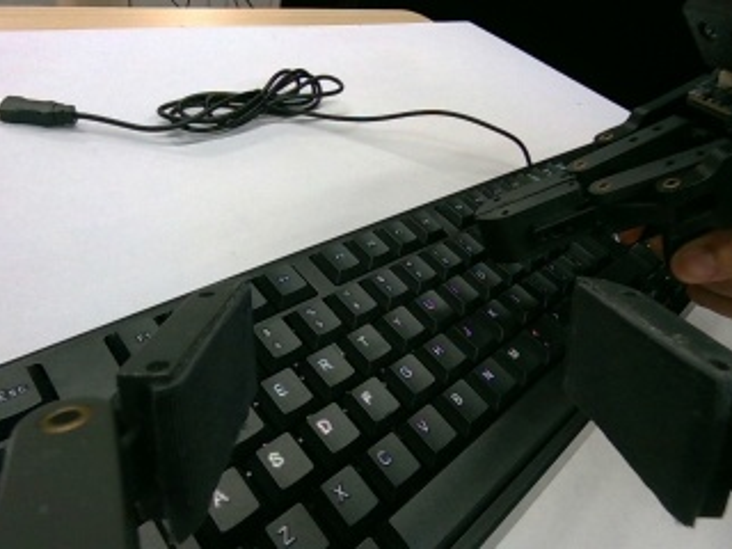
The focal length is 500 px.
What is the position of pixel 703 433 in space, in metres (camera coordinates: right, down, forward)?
(0.047, 0.022, 0.067)

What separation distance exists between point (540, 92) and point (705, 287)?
357 millimetres

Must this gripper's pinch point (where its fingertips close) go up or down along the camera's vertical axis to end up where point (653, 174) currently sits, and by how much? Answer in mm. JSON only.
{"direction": "up", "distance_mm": 42}

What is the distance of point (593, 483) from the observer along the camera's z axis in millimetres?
191

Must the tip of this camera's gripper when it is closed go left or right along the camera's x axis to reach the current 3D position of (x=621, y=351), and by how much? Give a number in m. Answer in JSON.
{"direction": "right", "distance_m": 0.032}

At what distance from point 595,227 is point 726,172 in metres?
0.044

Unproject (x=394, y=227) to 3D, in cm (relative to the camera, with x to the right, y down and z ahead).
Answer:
(1.4, -2.3, 23.9)

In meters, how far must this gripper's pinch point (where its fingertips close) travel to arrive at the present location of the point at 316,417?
0.065

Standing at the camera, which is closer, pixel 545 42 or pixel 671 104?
pixel 671 104

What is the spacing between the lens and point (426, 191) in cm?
31.6

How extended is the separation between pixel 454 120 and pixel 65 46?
28.5 cm

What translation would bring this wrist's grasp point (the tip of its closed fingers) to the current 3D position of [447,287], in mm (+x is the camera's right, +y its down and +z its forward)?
(25, -2, 107)

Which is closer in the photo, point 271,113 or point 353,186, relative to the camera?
point 353,186

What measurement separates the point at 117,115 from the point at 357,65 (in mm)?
220

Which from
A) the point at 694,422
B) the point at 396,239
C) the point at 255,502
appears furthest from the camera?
the point at 396,239

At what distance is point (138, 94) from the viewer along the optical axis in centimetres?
31.4

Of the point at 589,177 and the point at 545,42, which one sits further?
the point at 545,42

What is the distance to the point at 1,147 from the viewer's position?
0.807 feet

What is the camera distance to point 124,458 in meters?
0.061

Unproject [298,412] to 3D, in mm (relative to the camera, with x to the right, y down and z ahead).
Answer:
(-22, 45, 160)

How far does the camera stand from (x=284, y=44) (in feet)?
1.408

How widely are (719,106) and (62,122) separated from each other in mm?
306

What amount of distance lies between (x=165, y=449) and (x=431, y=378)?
0.411ft

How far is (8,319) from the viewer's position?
180 mm

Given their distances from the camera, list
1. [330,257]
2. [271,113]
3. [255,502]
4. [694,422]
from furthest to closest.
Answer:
1. [271,113]
2. [330,257]
3. [255,502]
4. [694,422]

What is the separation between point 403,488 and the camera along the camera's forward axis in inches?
6.00

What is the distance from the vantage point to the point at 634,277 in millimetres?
271
